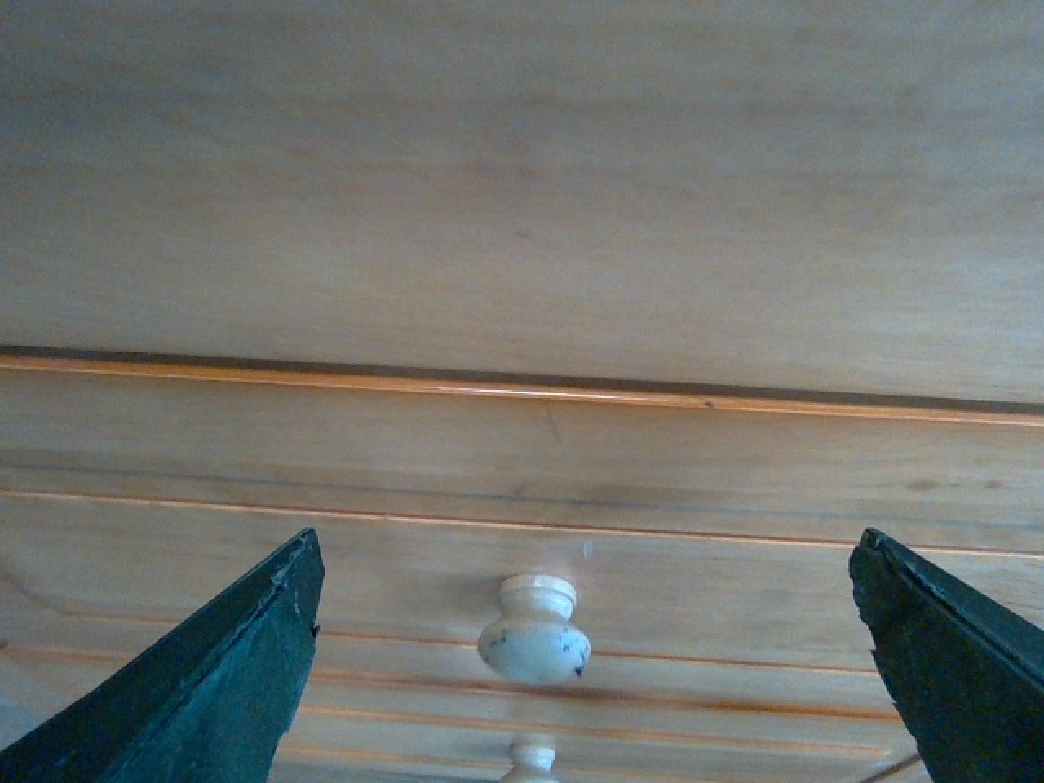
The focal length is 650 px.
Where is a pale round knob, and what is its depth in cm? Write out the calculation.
Pixel: (530, 645)
Edges: (534, 575), (534, 682)
Size in pixels = 682 - 575 = 107 px
Real size ≈ 2.5 cm
Distance from the camera = focal length · real size / size in pixels = 650 · 2.5 / 107 = 15.2 cm
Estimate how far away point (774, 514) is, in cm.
12.2
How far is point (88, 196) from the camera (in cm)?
7.8
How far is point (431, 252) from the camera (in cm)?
8.1
